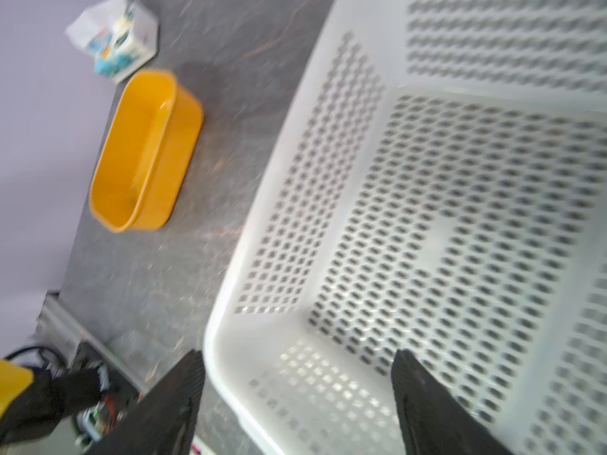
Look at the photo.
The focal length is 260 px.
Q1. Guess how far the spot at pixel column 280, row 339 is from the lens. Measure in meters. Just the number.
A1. 0.277

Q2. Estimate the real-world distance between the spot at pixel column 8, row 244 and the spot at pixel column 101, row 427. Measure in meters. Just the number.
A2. 0.409

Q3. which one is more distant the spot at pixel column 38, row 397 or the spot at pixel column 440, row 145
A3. spot at pixel column 38, row 397

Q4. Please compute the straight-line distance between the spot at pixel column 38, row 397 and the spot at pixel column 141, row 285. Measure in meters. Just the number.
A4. 0.174

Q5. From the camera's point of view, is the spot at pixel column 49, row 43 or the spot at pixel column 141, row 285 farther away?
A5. spot at pixel column 49, row 43

